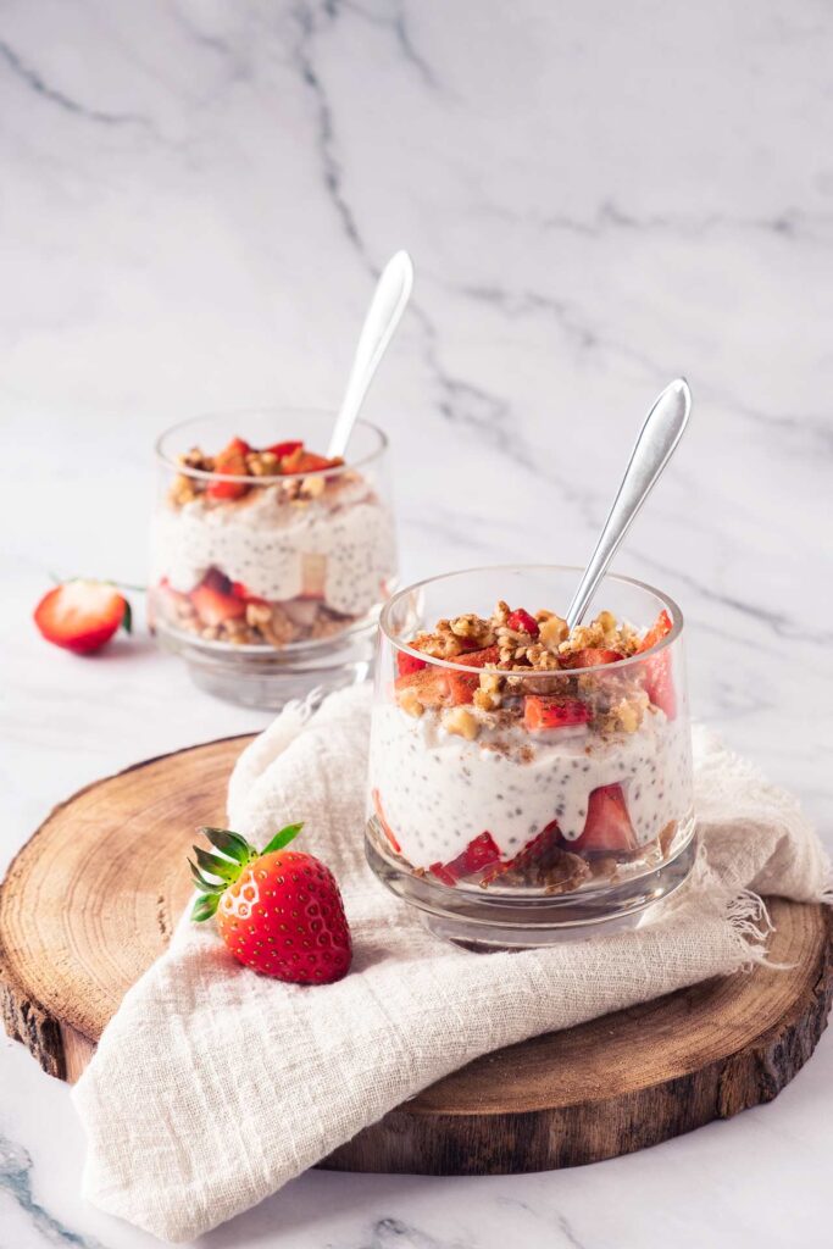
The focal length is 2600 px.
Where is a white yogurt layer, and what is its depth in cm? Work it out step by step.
Location: (515, 786)
Edge pixels: (372, 786), (689, 773)
Size in the image = sqrt((689 - 372)^2 + (786 - 773)^2) = 317 px
Real size ≈ 8.0 cm
Depth = focal length * real size / size in the image = 2600 * 8.0 / 317 = 65.6 cm
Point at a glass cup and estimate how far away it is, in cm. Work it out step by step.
Location: (527, 769)
Edge pixels: (505, 570), (550, 941)
Size in the image = sqrt((550 - 505)^2 + (941 - 570)^2) = 374 px
Real size ≈ 9.5 cm
Depth = focal length * real size / size in the image = 2600 * 9.5 / 374 = 66.0 cm
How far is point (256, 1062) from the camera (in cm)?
63.5
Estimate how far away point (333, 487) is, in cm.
87.3
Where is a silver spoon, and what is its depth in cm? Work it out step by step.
Location: (634, 484)
Edge pixels: (570, 627), (684, 379)
Size in the image = sqrt((684 - 570)^2 + (627 - 379)^2) = 273 px
Real size ≈ 7.4 cm
Depth = focal length * real size / size in the image = 2600 * 7.4 / 273 = 70.5 cm
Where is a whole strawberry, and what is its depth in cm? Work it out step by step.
Location: (273, 906)
Edge pixels: (200, 831), (346, 973)
Size in the image = sqrt((346 - 200)^2 + (973 - 831)^2) = 204 px
Real size ≈ 5.2 cm
Depth = focal length * real size / size in the image = 2600 * 5.2 / 204 = 66.3 cm
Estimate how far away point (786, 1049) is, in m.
0.657
